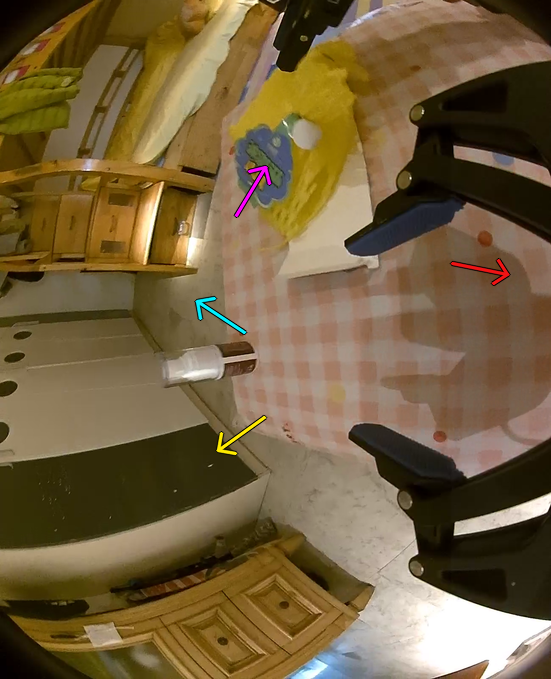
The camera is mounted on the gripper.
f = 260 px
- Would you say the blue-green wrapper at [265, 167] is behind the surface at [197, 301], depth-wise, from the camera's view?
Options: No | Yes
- No
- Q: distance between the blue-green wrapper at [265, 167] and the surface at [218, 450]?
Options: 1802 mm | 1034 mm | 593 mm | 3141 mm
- 1034 mm
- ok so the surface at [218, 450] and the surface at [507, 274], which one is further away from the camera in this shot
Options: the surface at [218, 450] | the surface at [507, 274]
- the surface at [218, 450]
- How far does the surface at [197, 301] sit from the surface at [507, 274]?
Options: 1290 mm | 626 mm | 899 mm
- 1290 mm
